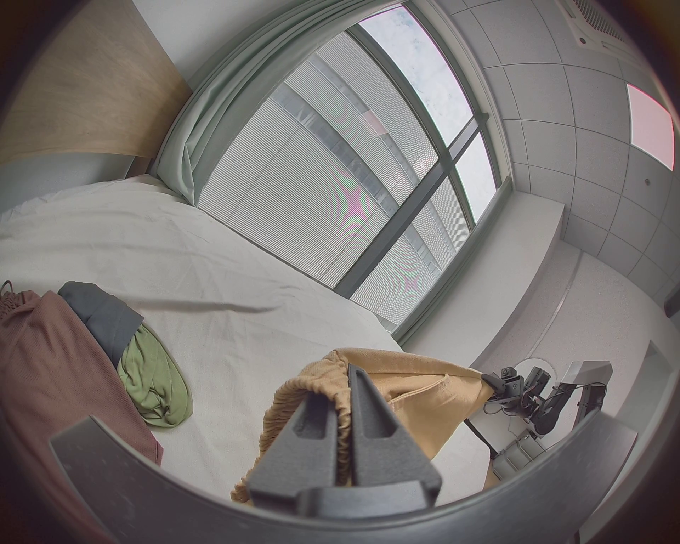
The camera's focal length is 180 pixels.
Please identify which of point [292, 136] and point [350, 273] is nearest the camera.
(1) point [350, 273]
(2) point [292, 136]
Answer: 2
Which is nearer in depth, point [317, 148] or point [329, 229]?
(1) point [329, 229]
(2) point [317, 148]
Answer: 2
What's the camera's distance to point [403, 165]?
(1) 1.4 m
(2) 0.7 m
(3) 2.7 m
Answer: 1
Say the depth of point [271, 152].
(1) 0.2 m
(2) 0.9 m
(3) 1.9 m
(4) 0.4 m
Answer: 2
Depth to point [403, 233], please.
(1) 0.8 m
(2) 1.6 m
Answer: 2
